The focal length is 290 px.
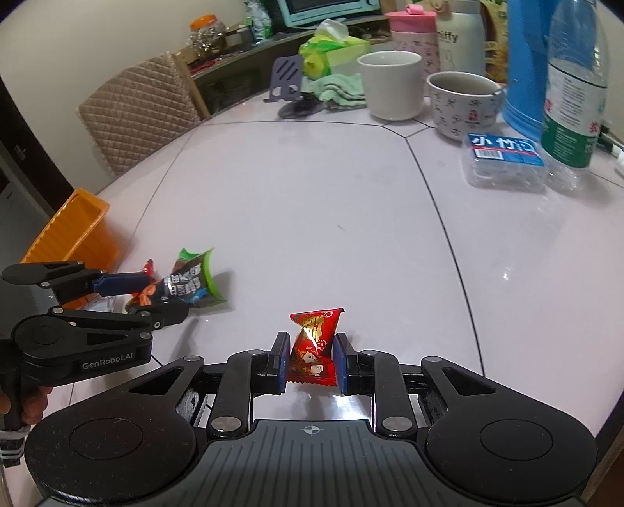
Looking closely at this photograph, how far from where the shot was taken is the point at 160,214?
0.352m

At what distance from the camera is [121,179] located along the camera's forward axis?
488 millimetres

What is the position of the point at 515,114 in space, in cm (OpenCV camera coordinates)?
(26.5, -20.2, 27.2)

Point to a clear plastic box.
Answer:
[505,162]

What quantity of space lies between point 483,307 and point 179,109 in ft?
3.837

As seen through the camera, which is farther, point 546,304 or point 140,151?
point 140,151

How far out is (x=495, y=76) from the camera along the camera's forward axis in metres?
0.356

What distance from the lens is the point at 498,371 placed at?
0.152m

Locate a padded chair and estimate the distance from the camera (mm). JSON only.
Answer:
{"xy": [136, 113], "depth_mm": 850}

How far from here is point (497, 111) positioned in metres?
0.241

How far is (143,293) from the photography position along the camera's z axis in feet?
0.729

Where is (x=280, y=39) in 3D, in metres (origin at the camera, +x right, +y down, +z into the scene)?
(-0.115, -0.827, 0.803)

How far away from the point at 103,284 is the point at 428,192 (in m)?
0.296

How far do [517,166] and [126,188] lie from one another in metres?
0.595

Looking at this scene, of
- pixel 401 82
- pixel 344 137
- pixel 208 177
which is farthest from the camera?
pixel 208 177

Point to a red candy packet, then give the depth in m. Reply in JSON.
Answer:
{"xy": [314, 343], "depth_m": 0.139}

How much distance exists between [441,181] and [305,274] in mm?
163

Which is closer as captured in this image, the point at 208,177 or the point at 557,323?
the point at 557,323

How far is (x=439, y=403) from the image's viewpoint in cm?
6.7

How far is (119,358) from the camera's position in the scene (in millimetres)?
131
